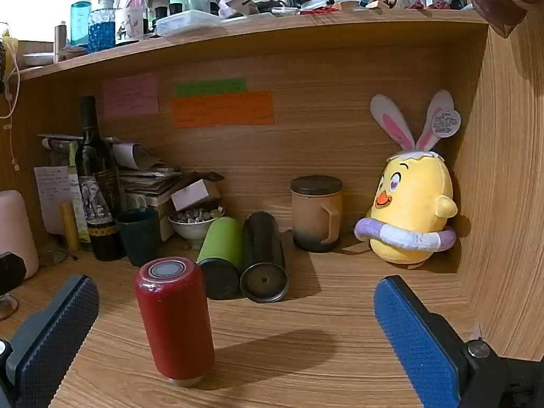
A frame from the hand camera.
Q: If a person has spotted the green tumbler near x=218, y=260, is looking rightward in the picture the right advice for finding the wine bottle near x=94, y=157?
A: no
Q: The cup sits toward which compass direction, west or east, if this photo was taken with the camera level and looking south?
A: east
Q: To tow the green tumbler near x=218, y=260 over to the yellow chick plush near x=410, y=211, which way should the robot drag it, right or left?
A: right
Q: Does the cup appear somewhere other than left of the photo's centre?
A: no
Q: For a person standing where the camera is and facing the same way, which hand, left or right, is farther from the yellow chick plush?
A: left
